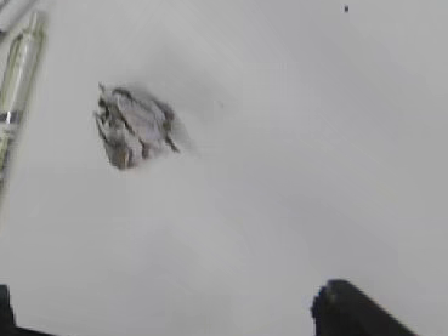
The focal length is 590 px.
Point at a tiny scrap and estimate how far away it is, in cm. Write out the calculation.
Position in the image: (134, 121)
Endpoints: (98, 132), (170, 108)
Span in pixels = √((170 − 98)² + (132 − 108)²) = 76 px
True span ≈ 4.0 cm
Distance from the camera = focal length × true span / span in pixels = 590 × 4.0 / 76 = 31.1 cm
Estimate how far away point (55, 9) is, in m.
0.32
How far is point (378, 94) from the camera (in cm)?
28.8
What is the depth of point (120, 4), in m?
0.31
